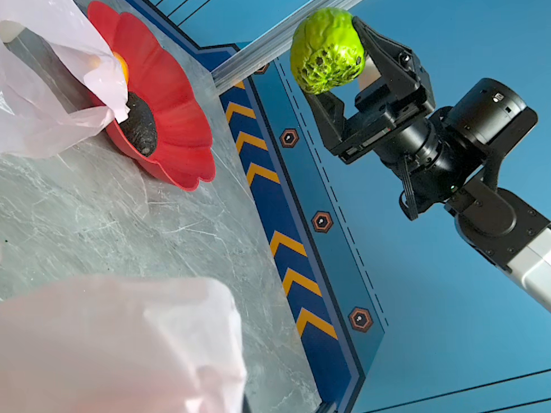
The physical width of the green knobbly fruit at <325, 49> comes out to 6.2 centimeters.
